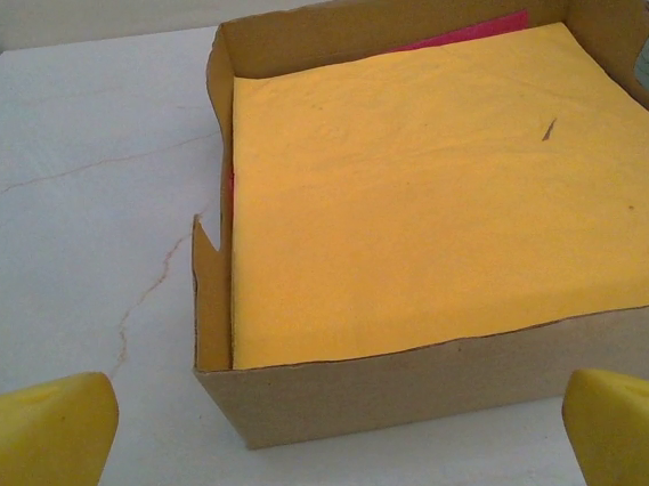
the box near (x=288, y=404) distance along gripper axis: 2 cm
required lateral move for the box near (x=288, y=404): left
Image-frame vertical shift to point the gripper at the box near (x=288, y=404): down
